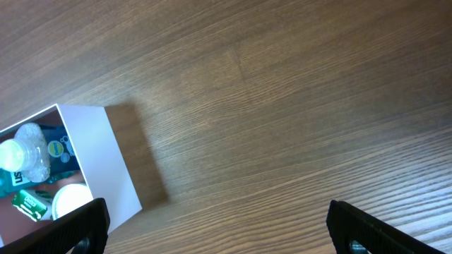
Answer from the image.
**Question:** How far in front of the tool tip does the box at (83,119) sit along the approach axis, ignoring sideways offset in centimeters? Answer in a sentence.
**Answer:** Along where the gripper points, the separation between its tips and the box is 23.8 cm.

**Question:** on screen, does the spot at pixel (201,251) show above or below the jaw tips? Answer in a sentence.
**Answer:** The spot at pixel (201,251) appears below the jaw tips in the picture.

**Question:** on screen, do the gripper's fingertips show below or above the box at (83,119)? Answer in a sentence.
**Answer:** In the picture, the gripper's fingertips are below the box at (83,119).

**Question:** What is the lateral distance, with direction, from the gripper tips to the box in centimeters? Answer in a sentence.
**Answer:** To line the gripper up with the box, it needs to move 21.0 cm to the left.

